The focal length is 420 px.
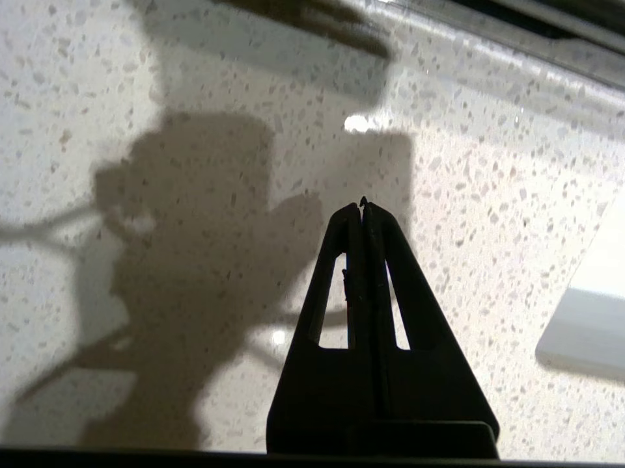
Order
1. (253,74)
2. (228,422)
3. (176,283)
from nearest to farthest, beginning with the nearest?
(253,74) → (176,283) → (228,422)

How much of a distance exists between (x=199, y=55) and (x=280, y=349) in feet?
0.46

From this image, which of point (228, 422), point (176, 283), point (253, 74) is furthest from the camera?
point (228, 422)

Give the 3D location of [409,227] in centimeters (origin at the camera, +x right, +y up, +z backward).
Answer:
(4.5, 0.3, -19.6)

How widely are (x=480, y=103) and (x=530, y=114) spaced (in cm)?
2.4

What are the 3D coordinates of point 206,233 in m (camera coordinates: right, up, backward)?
(-0.047, 0.000, -0.192)

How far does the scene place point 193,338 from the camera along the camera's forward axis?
0.21 m

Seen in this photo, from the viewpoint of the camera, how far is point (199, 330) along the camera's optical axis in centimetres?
20.9

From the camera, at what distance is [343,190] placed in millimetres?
188

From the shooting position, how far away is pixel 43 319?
0.667 ft

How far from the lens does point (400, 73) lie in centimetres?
17.2

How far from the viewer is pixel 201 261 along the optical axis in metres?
0.20

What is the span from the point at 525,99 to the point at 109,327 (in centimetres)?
21.8

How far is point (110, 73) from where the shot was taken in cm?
16.7

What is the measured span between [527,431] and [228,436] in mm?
175

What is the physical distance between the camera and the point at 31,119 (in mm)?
171

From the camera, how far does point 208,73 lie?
16.9cm

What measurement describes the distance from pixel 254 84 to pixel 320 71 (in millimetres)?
27

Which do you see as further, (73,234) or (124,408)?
(124,408)

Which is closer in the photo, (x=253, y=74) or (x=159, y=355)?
(x=253, y=74)

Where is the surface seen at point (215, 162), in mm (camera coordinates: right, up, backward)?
(-41, 30, -181)

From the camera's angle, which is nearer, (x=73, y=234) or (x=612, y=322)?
(x=73, y=234)

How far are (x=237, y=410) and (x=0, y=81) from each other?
7.27 inches
